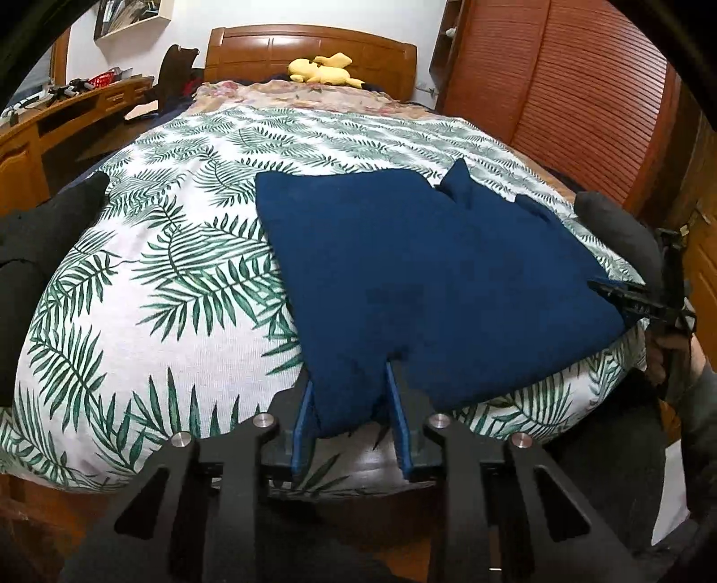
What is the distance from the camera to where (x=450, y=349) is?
143 mm

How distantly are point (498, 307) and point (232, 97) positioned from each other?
1440mm

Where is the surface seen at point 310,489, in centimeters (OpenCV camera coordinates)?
(-2.2, 9.9, 12.1)

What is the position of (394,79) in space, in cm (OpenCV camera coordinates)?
(28.9, -152.4, 142.7)

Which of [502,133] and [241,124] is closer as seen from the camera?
[241,124]

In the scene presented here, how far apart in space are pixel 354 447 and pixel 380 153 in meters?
0.53

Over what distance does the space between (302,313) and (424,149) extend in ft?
2.09

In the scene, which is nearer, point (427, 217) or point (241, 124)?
point (427, 217)

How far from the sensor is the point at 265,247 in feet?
0.70

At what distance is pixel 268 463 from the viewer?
6.4cm

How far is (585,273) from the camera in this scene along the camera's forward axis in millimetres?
226

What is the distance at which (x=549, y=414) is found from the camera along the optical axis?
16.2 cm

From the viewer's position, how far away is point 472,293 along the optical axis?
17.6cm

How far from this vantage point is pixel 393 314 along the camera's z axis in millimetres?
154

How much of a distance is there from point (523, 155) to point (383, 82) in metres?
1.25

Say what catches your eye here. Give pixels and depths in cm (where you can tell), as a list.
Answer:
- black garment [41, 251]
- yellow plush toy [323, 72]: 119.7 cm
- large dark blue garment [426, 278]: 18.0 cm
- leaf-print cover [157, 278]: 16.2 cm

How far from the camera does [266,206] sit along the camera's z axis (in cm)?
25.8

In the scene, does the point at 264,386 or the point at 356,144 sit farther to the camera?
the point at 356,144
